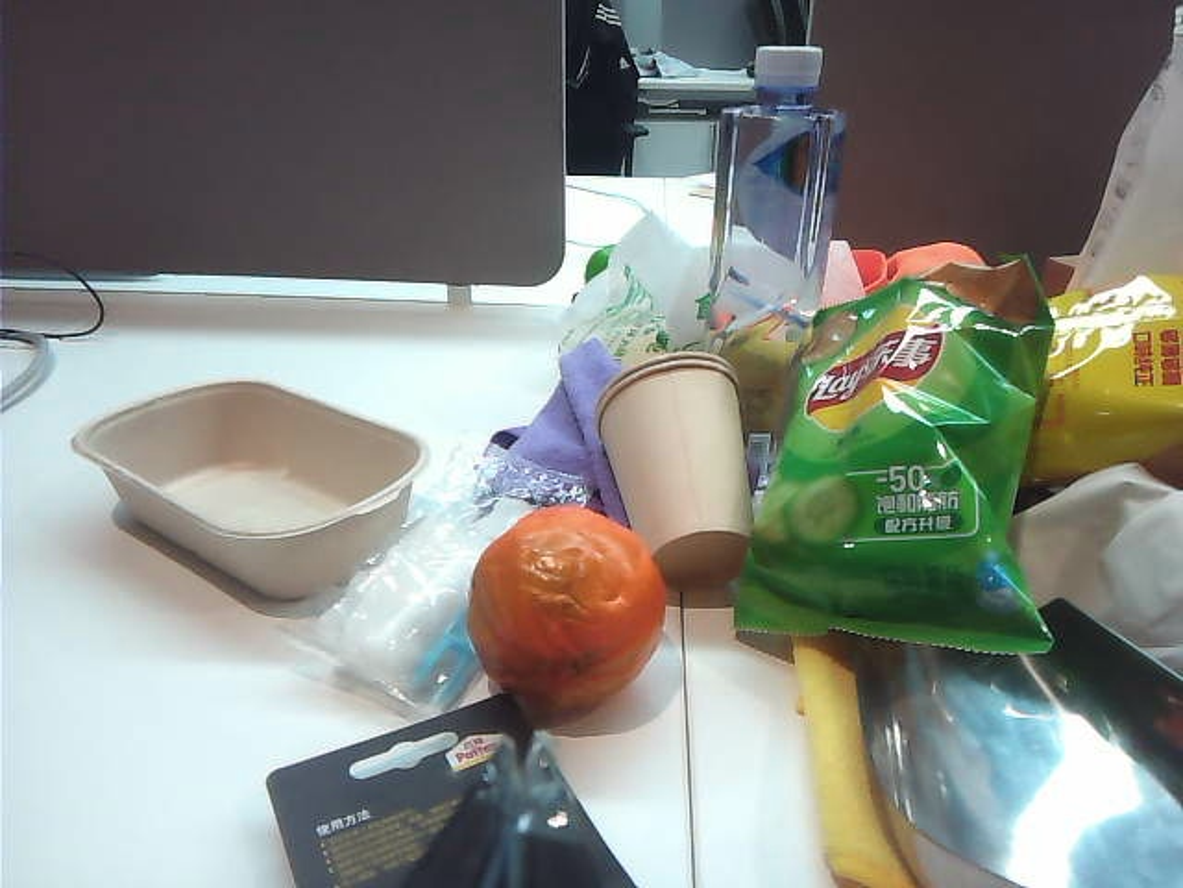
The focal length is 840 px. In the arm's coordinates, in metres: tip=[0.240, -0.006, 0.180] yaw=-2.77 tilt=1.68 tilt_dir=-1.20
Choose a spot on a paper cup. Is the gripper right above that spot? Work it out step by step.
Paper cup: pixel (675, 463)
Going straight down, the gripper lands: below the picture
Gap right in the picture ≈ 0.041 m
Gap up in the picture ≈ 0.281 m
Picture right, in the arm's axes = (cos(yaw), sin(yaw)) = (cos(-2.77), sin(-2.77)) = (-0.932, -0.363)
Picture up, in the arm's axes = (-sin(yaw), cos(yaw)) = (0.363, -0.932)
Move = gap right * picture right + gap up * picture up = 0.041 * (-0.932, -0.363) + 0.281 * (0.363, -0.932) = (0.064, -0.277) m
Goal = tip + move = (0.240, -0.006) + (0.064, -0.277) = (0.304, -0.283) m
Length of the move = sqrt(0.064^2 + (-0.277)^2) = 0.284 m
Lined up (within 0.02 m)? 0.284 >= 0.02, so no
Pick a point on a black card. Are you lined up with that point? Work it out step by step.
Black card: pixel (368, 814)
Going straight down, the gripper lands: below the picture
Gap right in the picture ≈ -0.064 m
Gap up in the picture ≈ 0.130 m
Picture right, in the arm's axes = (cos(yaw), sin(yaw)) = (cos(-2.77), sin(-2.77)) = (-0.932, -0.363)
Picture up, in the arm's axes = (-sin(yaw), cos(yaw)) = (0.363, -0.932)
Move = gap right * picture right + gap up * picture up = -0.064 * (-0.932, -0.363) + 0.130 * (0.363, -0.932) = (0.107, -0.098) m
Goal = tip + move = (0.240, -0.006) + (0.107, -0.098) = (0.347, -0.104) m
Length of the move = sqrt(0.107^2 + (-0.098)^2) = 0.145 m
Lined up (within 0.02 m)? 0.145 >= 0.02, so no
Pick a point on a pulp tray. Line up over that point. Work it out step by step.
Pulp tray: pixel (250, 487)
Going straight down, the gripper lands: below the picture
Gap right in the picture ≈ -0.193 m
Gap up in the picture ≈ 0.356 m
Picture right, in the arm's axes = (cos(yaw), sin(yaw)) = (cos(-2.77), sin(-2.77)) = (-0.932, -0.363)
Picture up, in the arm's axes = (-sin(yaw), cos(yaw)) = (0.363, -0.932)
Move = gap right * picture right + gap up * picture up = -0.193 * (-0.932, -0.363) + 0.356 * (0.363, -0.932) = (0.309, -0.262) m
Goal = tip + move = (0.240, -0.006) + (0.309, -0.262) = (0.549, -0.268) m
Length of the move = sqrt(0.309^2 + (-0.262)^2) = 0.405 m
Lined up already (within 0.02 m)? 0.405 >= 0.02, so no
